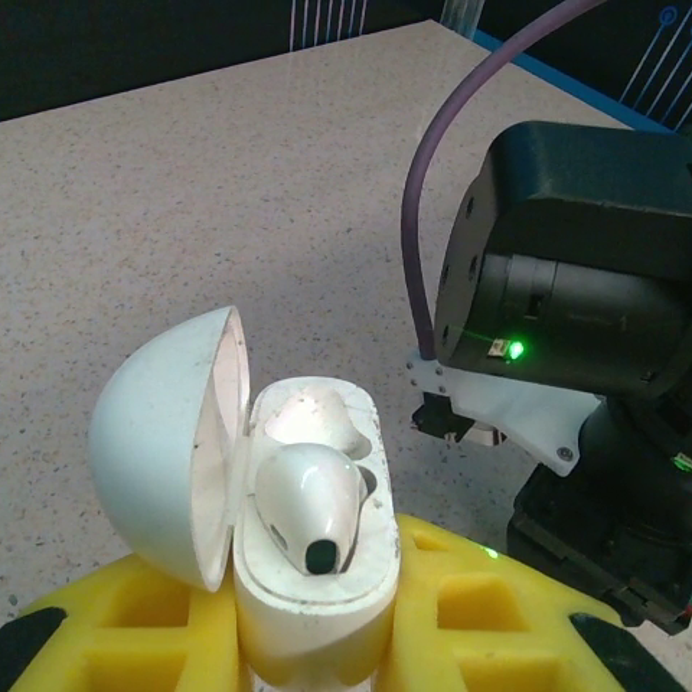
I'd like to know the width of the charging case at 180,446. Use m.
0.044 m

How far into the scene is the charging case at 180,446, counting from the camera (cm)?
6.0 cm

